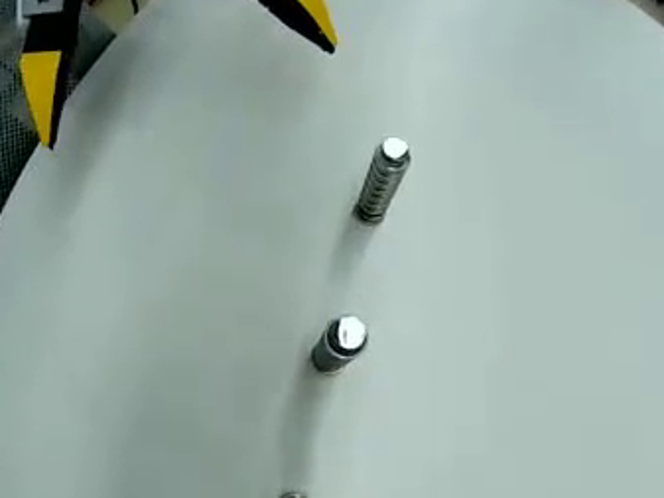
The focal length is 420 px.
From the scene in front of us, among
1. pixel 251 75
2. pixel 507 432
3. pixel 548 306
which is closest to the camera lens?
pixel 507 432

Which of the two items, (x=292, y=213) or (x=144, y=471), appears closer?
(x=144, y=471)

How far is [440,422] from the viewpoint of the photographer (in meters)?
0.188

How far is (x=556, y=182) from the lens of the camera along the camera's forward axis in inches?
10.31

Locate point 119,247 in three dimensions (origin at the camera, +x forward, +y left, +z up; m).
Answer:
(0.204, 0.114, 0.006)

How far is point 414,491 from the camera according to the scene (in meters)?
0.173

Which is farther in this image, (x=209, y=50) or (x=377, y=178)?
(x=209, y=50)

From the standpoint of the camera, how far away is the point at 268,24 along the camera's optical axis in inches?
11.39

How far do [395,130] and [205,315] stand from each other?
0.526 feet

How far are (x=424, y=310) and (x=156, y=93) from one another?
8.58 inches

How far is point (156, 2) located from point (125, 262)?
25.1 centimetres

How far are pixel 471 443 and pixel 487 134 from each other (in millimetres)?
199

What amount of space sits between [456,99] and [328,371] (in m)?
0.210

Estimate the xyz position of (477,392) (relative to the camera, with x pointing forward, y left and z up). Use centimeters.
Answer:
(19.7, -7.7, -7.1)

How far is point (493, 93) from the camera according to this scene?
11.33 inches

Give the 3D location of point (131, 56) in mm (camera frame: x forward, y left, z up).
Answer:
(266, 144, 155)

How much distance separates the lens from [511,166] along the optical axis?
10.22 inches

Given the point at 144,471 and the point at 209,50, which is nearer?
the point at 144,471

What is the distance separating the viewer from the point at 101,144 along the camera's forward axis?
0.231 metres

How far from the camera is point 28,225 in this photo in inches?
8.03

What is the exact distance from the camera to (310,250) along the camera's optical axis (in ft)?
0.707

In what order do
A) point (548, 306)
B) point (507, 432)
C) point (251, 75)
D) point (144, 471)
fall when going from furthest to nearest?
point (251, 75) > point (548, 306) > point (507, 432) > point (144, 471)

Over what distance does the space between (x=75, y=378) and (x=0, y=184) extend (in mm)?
189
